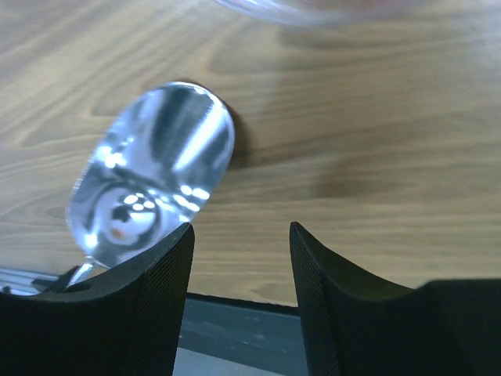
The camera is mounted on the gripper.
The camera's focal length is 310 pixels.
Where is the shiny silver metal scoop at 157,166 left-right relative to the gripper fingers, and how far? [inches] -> It's 1.8 inches left.
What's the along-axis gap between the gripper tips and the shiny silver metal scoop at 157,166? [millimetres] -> It's 36 millimetres.
